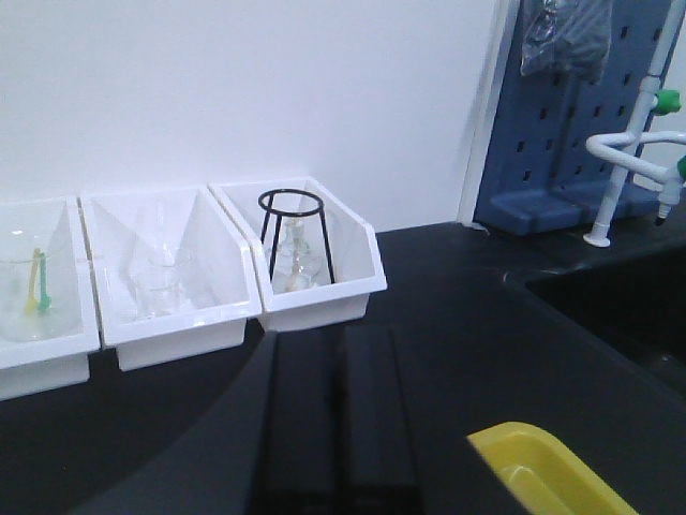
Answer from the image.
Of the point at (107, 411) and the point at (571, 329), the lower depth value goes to the point at (107, 411).
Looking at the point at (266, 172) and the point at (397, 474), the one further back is the point at (266, 172).
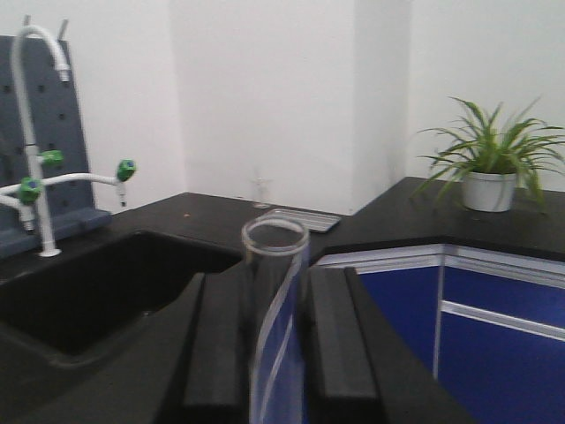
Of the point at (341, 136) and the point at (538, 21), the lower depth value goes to the point at (341, 136).
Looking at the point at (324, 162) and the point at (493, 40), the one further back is the point at (493, 40).
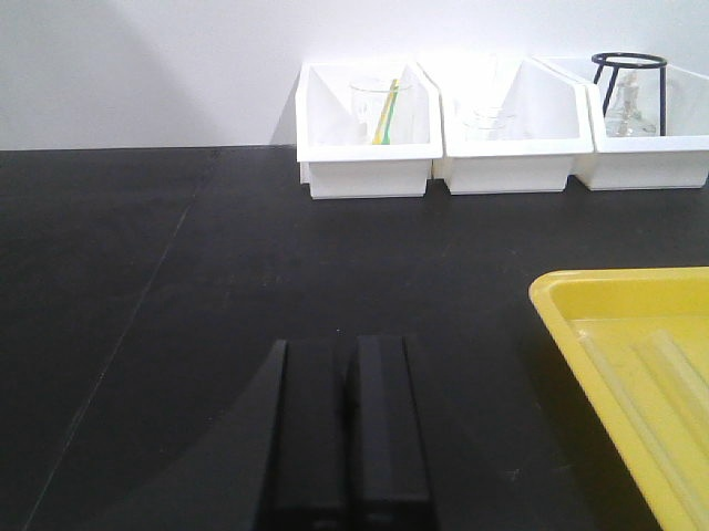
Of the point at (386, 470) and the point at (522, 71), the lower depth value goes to the point at (386, 470).
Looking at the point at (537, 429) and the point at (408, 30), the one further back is the point at (408, 30).
